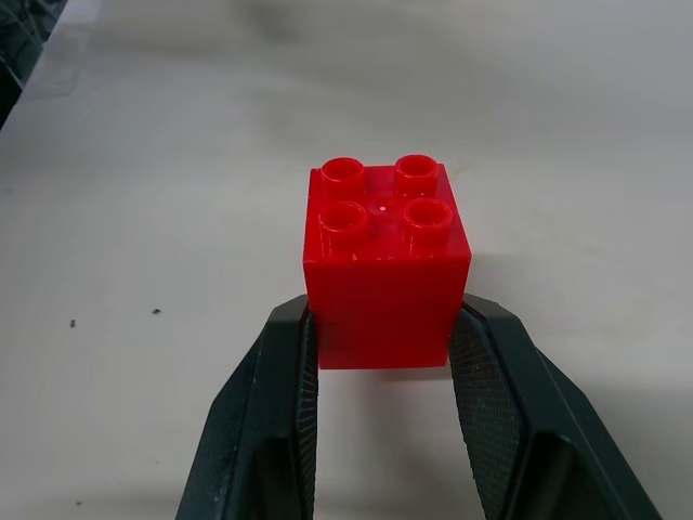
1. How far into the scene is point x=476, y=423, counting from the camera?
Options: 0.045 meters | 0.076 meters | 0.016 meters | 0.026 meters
0.076 meters
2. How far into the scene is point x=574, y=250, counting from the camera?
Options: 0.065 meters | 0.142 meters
0.142 meters
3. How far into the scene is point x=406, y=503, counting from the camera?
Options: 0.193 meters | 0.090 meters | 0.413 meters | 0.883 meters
0.090 meters
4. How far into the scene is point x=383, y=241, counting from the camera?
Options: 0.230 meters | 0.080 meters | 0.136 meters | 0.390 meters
0.080 meters
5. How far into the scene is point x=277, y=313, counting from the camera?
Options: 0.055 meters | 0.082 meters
0.082 meters
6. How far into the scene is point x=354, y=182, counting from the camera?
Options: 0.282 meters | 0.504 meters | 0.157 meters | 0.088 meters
0.088 meters
